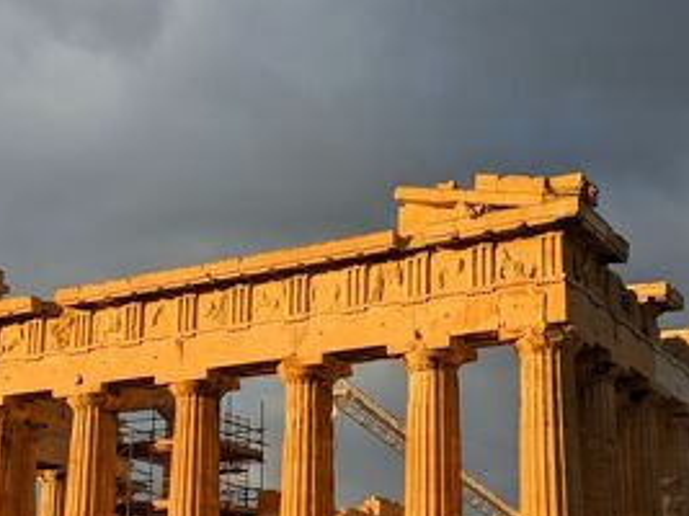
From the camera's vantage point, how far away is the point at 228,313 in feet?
98.5

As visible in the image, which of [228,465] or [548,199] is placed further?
[228,465]

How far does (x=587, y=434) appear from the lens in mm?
27452

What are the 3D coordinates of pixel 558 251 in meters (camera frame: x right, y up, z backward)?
(4.18, 0.11, -25.76)

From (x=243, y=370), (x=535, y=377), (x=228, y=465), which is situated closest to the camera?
(x=535, y=377)

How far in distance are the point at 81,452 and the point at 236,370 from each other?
4766mm

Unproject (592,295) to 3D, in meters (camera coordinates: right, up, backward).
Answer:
(5.11, -0.79, -27.15)

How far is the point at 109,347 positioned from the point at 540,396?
1147 cm

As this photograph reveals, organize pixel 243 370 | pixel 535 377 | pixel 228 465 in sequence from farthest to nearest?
pixel 228 465
pixel 243 370
pixel 535 377

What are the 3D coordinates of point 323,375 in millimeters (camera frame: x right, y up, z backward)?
(-450, -2563, -28464)

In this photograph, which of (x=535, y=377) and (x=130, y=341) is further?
(x=130, y=341)

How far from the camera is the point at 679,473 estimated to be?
30798mm

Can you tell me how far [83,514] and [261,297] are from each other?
22.8 feet

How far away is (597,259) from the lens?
1085 inches

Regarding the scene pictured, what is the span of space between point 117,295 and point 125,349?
131 centimetres

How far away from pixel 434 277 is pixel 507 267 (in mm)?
1635

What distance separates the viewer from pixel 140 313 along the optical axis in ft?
103

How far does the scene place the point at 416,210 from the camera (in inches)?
1102

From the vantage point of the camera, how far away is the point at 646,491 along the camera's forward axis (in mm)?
28910

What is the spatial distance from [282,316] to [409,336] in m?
3.41

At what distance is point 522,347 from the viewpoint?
25639 mm

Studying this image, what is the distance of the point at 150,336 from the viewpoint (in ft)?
102
